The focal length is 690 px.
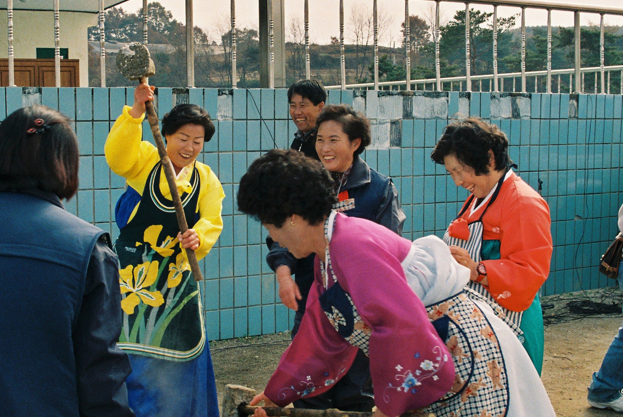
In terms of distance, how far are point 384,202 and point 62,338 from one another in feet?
6.67

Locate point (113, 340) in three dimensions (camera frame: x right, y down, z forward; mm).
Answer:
(-460, 306, 1584)

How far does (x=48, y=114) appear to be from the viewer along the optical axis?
162cm

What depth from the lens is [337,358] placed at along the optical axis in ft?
7.20

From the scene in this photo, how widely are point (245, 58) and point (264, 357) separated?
258cm

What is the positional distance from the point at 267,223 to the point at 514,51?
6206mm

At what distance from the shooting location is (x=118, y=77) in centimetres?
654

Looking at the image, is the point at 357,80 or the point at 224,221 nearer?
the point at 224,221

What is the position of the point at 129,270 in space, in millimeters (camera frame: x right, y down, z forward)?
(-865, 294, 3243)

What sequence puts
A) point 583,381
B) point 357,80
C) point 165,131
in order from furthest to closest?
1. point 357,80
2. point 583,381
3. point 165,131

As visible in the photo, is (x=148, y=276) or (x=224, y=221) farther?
(x=224, y=221)

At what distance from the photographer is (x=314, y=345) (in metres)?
2.17

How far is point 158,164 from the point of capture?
3257mm

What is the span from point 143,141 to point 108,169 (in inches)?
58.9

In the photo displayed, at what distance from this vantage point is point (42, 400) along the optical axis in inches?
58.3

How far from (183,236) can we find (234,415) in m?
1.02

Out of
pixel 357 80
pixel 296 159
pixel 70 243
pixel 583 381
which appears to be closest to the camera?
pixel 70 243

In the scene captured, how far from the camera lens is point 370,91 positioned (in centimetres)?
597

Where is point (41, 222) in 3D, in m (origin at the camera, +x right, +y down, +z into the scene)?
(-0.61, 0.03, 1.52)

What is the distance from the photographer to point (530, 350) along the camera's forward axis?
2.92m

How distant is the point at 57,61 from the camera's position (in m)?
4.76

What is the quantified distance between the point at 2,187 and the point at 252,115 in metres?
3.82

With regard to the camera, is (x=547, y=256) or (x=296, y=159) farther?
(x=547, y=256)
